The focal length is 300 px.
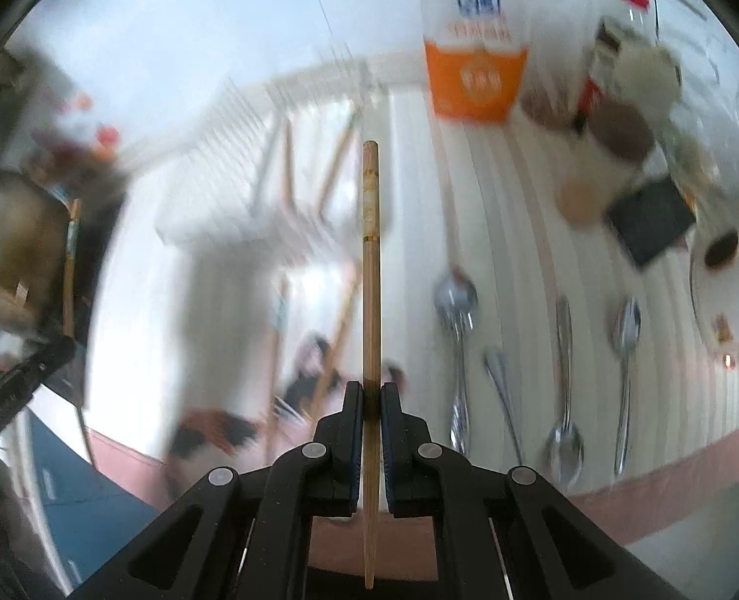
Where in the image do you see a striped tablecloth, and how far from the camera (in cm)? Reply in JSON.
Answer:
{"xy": [521, 255], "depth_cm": 24.1}

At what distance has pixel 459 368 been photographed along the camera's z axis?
0.743 ft

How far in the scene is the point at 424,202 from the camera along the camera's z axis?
0.898 ft

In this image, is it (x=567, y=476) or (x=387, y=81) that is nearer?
(x=567, y=476)

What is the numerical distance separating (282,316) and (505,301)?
0.643ft

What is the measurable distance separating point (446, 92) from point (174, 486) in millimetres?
544

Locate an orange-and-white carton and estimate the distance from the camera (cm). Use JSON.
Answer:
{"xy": [474, 73], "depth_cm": 24.5}

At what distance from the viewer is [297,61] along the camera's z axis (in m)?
0.310

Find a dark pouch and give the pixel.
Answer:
(651,223)

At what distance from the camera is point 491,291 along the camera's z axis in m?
0.238

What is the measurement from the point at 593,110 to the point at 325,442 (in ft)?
1.352

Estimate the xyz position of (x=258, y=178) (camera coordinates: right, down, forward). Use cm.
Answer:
(-13.3, -14.6, 32.7)

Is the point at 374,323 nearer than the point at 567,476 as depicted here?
Yes

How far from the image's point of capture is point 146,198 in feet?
1.273

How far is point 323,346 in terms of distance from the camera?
0.255 meters

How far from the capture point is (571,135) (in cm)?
26.1

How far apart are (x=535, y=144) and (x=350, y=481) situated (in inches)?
13.84

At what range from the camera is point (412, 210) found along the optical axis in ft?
0.898

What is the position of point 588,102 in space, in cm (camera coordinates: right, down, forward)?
(25.2, -23.4, 22.6)

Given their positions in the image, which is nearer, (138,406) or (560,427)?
(560,427)
